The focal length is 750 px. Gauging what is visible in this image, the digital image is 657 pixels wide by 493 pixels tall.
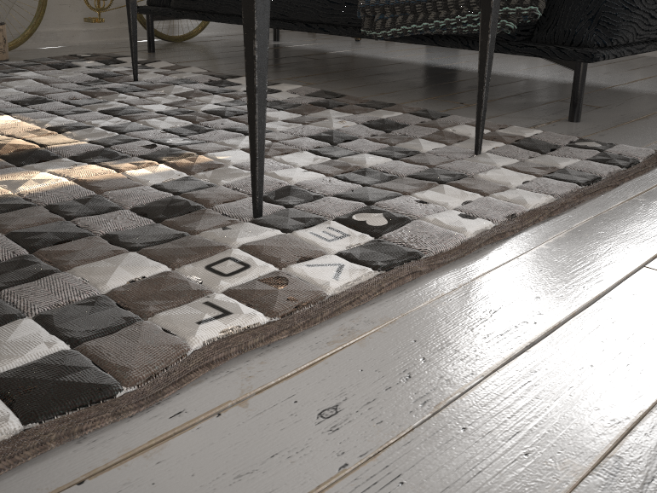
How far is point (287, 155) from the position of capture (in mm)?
1708

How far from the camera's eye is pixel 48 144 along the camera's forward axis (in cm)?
173

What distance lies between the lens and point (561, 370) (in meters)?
0.88

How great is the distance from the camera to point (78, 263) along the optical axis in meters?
1.07

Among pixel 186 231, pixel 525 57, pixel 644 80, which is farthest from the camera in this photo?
pixel 525 57

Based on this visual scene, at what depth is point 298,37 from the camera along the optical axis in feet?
14.2

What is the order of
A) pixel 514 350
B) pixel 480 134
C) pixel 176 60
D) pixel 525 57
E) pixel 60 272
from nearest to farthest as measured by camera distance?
pixel 514 350 < pixel 60 272 < pixel 480 134 < pixel 176 60 < pixel 525 57

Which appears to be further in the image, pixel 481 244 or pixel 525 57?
pixel 525 57

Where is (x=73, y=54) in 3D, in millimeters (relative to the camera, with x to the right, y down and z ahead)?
(-1180, -890, 3447)

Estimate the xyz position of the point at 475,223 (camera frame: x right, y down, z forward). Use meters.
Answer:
(0.25, -0.04, 1.28)

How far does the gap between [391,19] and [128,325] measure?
5.85ft

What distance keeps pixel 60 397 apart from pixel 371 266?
0.49 metres

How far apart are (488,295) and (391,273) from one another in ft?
0.45

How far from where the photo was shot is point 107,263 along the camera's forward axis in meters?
1.06

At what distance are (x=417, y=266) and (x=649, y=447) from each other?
0.44 meters

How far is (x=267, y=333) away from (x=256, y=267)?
175 millimetres

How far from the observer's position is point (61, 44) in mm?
3727

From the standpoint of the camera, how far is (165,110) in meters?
2.17

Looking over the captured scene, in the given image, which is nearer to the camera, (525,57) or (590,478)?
(590,478)

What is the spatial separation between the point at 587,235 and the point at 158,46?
3.02 metres

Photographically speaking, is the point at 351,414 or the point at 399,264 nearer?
the point at 351,414

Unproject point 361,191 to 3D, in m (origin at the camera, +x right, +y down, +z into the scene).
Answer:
(0.06, -0.11, 1.43)

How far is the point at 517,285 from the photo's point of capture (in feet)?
3.58
